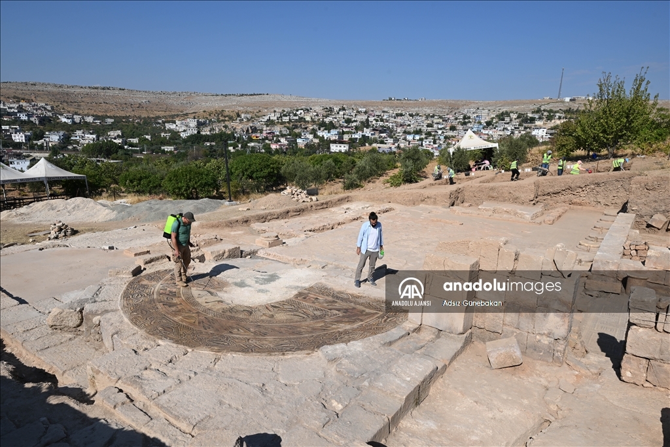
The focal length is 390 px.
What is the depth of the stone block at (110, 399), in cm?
427.3
